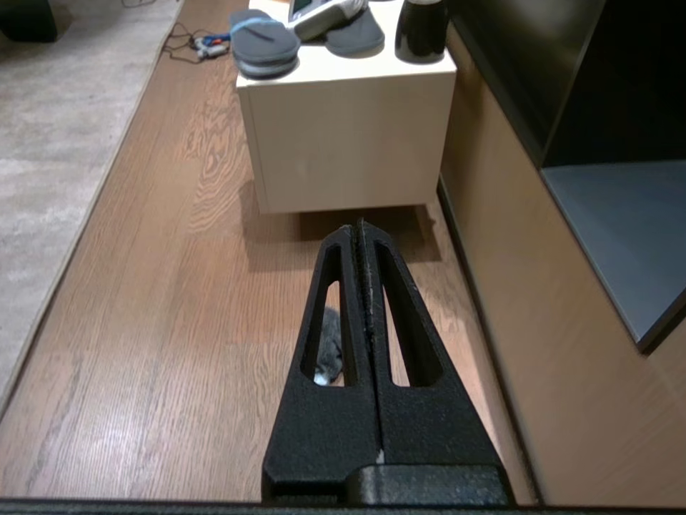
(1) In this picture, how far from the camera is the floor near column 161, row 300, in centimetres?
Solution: 97.1 cm.
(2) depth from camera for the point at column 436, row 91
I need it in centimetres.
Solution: Roughly 82.9 cm.
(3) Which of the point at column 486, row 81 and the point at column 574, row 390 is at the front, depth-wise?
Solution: The point at column 574, row 390 is nearer.
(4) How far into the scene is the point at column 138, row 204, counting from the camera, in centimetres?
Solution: Looks like 117.8 cm.
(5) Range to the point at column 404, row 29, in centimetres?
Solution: I'd say 80.0 cm.
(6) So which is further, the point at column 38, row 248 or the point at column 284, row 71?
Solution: That would be the point at column 38, row 248.
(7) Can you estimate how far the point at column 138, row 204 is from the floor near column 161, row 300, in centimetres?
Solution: approx 34.1 cm
